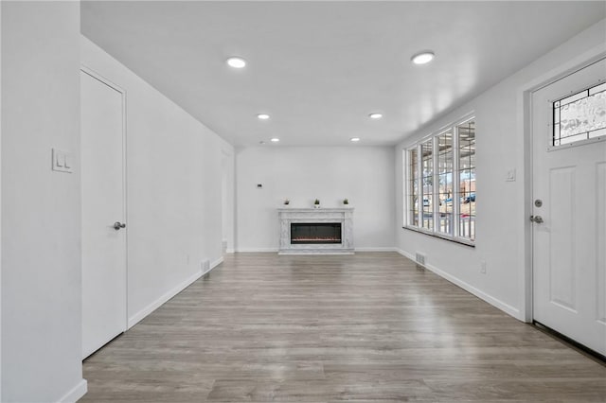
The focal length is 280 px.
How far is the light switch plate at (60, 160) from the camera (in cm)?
150.6
